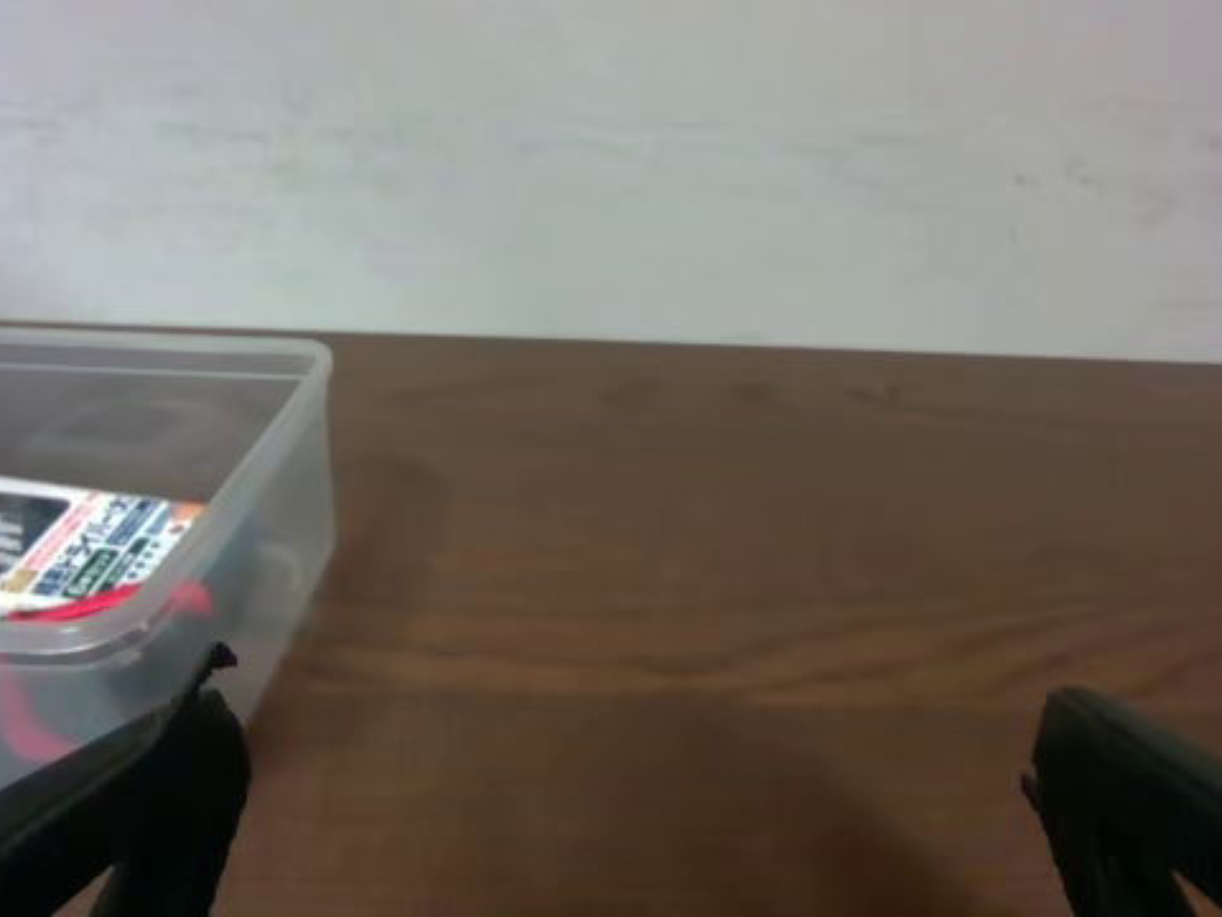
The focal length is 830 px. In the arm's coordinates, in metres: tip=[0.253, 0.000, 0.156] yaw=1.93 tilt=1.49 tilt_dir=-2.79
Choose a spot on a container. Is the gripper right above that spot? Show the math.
Container: at (161, 416)
Spot straight below the gripper: below the image
Gap right in the image ≈ -0.212 m
Gap up in the image ≈ 0.264 m
Image right, in the arm's axes = (cos(yaw), sin(yaw)) = (cos(1.93), sin(1.93)) = (-0.352, 0.936)
Image up, in the arm's axes = (-sin(yaw), cos(yaw)) = (-0.936, -0.352)
Move = gap right × image right + gap up × image up = -0.212 × (-0.352, 0.936) + 0.264 × (-0.936, -0.352) = (-0.172, -0.291) m
Target = tip + move = (0.253, 0.000) + (-0.172, -0.291) = (0.081, -0.291) m
Length of the move = √((-0.172)² + (-0.291)²) = 0.338 m
Lined up (within 0.02 m)? 0.338 ≥ 0.02, so no
